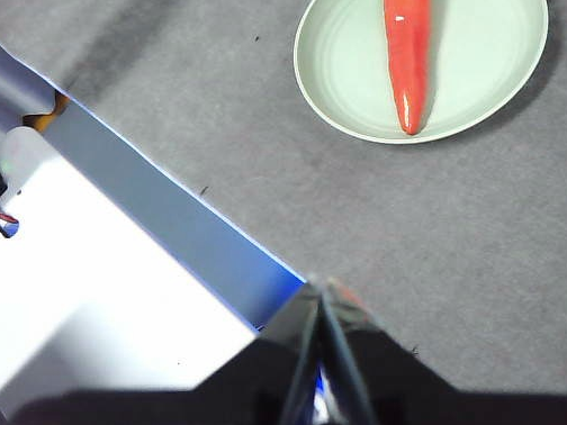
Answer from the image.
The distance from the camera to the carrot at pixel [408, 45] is 376 mm.
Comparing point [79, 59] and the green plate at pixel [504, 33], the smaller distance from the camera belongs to the green plate at pixel [504, 33].
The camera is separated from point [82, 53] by 554 mm.
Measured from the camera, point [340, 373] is 97 mm away.
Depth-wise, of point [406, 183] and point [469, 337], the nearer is point [469, 337].
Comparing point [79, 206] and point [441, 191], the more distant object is point [79, 206].
